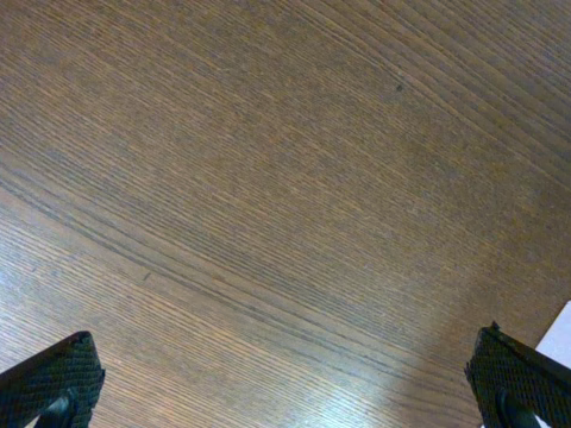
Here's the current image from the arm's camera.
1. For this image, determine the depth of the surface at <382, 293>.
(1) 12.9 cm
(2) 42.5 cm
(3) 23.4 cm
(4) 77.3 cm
3
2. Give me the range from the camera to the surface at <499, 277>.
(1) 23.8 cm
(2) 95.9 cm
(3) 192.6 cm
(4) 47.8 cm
1
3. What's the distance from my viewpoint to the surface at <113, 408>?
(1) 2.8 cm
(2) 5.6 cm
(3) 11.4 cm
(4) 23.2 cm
4
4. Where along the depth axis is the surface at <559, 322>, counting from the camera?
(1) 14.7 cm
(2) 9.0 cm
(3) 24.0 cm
3
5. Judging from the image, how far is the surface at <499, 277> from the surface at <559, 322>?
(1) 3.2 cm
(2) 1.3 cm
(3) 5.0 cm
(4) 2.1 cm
3
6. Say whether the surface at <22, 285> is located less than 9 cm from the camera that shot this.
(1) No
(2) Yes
1
